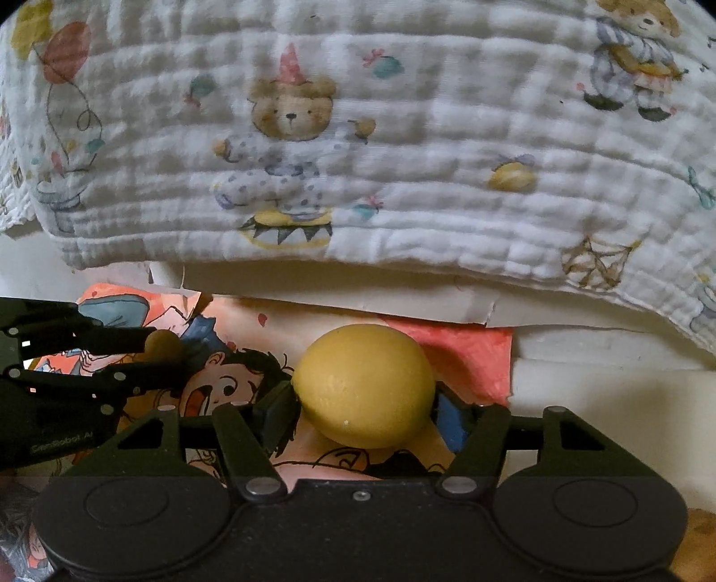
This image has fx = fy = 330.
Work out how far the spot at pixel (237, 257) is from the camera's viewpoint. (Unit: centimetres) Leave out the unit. 12.9
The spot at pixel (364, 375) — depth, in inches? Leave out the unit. 4.7
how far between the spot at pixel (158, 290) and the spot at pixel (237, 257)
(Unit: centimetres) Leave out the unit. 15.7
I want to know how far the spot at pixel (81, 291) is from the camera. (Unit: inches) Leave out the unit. 10.6
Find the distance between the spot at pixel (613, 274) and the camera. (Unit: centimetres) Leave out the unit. 10.6
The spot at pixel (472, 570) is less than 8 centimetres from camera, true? Yes
